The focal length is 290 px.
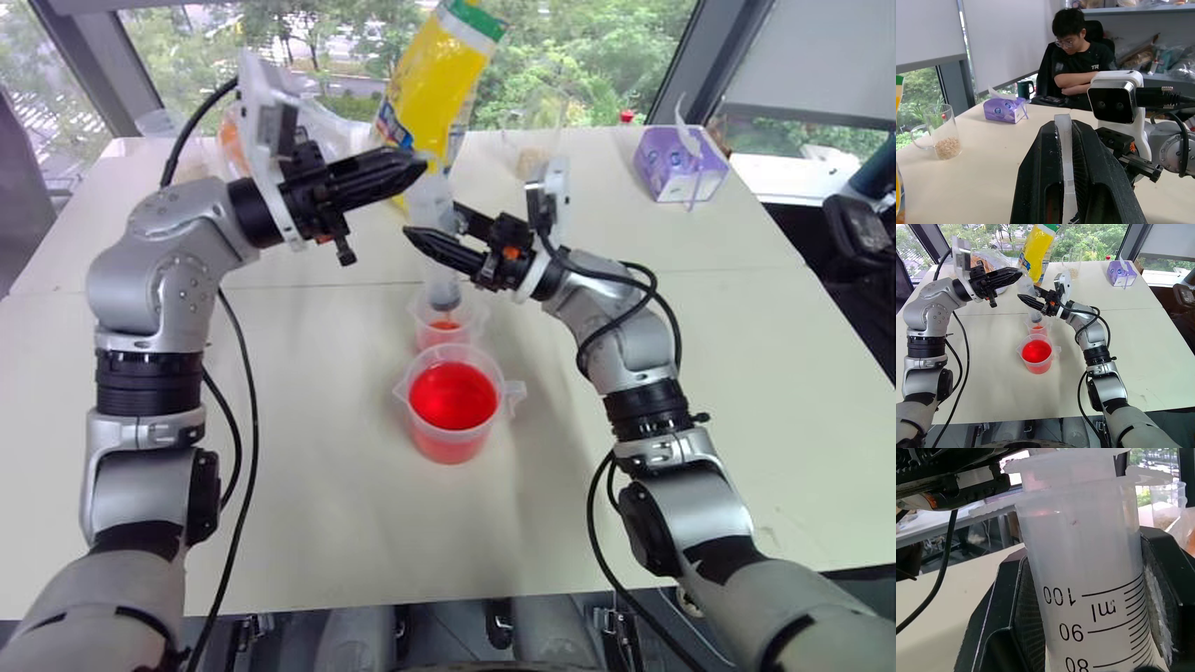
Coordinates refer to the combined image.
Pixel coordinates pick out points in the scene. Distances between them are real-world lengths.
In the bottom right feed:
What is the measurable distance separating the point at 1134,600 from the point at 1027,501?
0.039 meters

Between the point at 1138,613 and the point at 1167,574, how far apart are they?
0.017 m

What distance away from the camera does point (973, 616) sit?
0.070 m

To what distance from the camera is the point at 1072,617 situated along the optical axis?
0.080 metres

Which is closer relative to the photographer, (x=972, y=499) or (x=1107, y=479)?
(x=1107, y=479)

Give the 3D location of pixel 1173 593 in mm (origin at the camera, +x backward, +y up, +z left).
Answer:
(-63, -7, -28)

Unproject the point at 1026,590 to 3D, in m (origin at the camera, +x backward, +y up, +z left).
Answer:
(-0.079, -0.008, 0.005)

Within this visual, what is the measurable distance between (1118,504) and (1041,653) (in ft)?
0.144

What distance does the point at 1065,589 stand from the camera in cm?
7.9

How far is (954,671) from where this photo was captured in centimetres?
6.3

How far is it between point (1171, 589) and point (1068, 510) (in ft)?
0.099

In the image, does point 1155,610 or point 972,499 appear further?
point 972,499

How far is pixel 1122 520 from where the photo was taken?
0.074m

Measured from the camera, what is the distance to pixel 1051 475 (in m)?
0.073

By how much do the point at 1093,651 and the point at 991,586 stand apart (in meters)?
0.032

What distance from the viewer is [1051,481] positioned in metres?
0.073

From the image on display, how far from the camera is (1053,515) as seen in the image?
0.073 meters

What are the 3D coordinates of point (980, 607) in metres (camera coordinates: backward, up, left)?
(-0.072, -0.011, 0.015)

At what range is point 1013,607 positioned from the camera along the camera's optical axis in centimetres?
7.0

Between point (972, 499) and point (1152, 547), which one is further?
point (972, 499)
